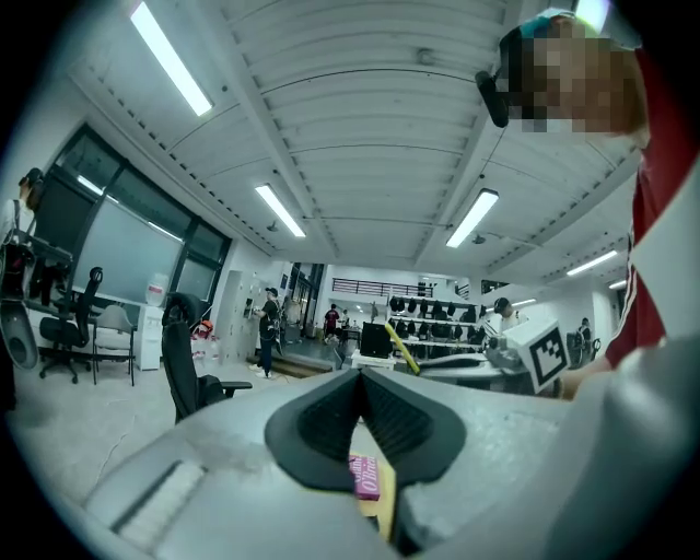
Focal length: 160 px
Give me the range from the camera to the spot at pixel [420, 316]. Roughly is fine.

approx. 3.0 m

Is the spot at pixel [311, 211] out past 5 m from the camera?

no

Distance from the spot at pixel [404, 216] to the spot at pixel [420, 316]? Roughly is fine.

approx. 1.8 m

